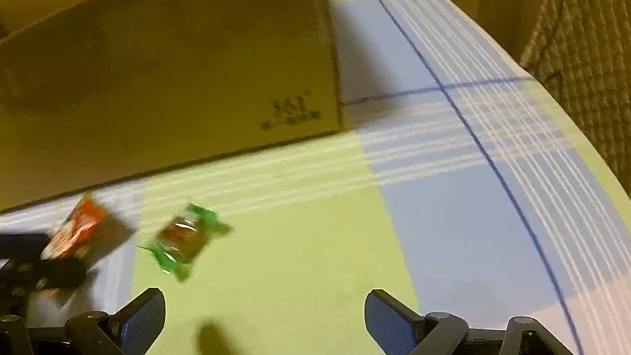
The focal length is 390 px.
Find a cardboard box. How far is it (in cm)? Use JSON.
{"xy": [177, 41], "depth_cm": 18.4}
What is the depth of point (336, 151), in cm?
24.1
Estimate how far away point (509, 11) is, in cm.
67.2
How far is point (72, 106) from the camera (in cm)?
20.5
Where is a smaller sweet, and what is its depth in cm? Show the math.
Pixel: (183, 237)
Edge pixels: (158, 264), (214, 211)
Apparent span = sqrt((214 - 158)^2 + (264 - 211)^2) = 77 px
Actual span: about 4.4 cm
Depth = focal length * actual span / apparent span = 390 * 4.4 / 77 = 22.3 cm
